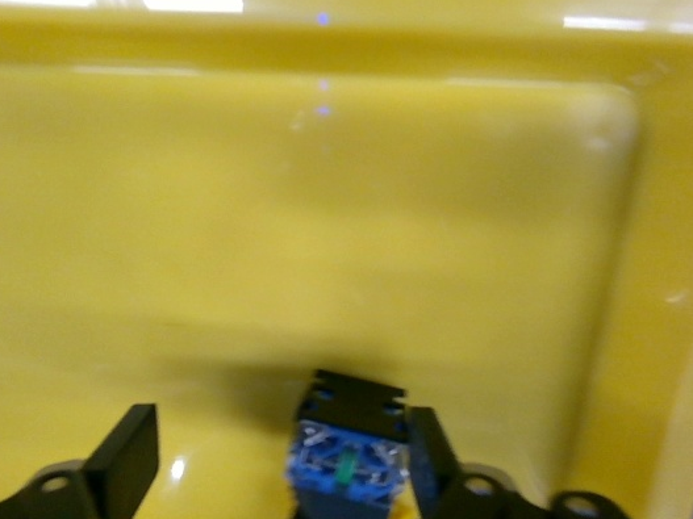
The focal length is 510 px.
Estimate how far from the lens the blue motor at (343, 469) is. 15.7 cm
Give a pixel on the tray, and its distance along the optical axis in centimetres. (292, 187), 15.9 cm
